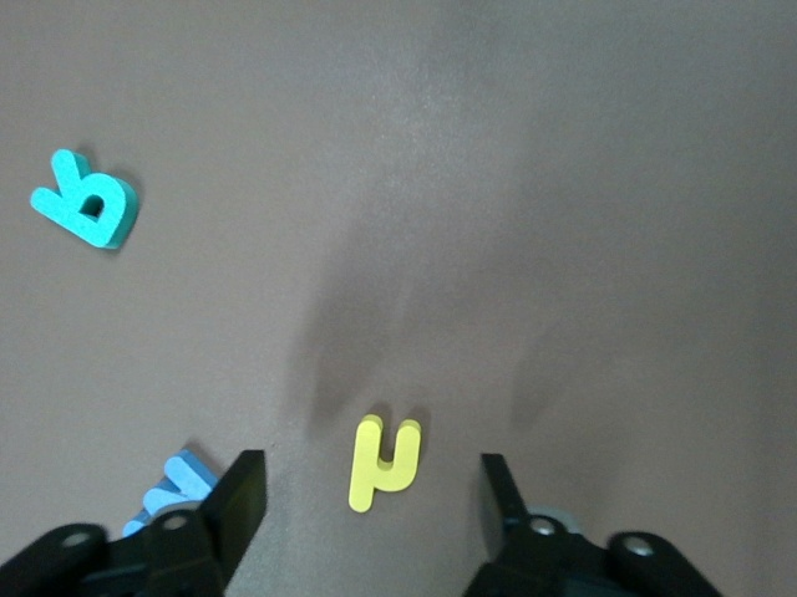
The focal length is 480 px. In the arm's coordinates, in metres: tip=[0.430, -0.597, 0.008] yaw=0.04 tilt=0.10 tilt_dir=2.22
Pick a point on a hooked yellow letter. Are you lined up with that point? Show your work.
Hooked yellow letter: at (371, 473)
Going straight down, the gripper lands at: (375, 476)
Gap right in the image ≈ -0.001 m
Gap up in the image ≈ 0.001 m
Image right, in the arm's axes = (cos(yaw), sin(yaw)) = (cos(0.04), sin(0.04)) = (0.999, 0.040)
Image up, in the arm's axes = (-sin(yaw), cos(yaw)) = (-0.040, 0.999)
Move = gap right * image right + gap up * image up = -0.001 * (0.999, 0.040) + 0.001 * (-0.040, 0.999) = (-0.001, 0.001) m
Goal = tip + move = (0.430, -0.597) + (-0.001, 0.001) = (0.429, -0.596) m
Distance to move = sqrt((-0.001)^2 + 0.001^2) = 0.001 m
Lined up (within 0.02 m)? 0.001 < 0.02, so yes
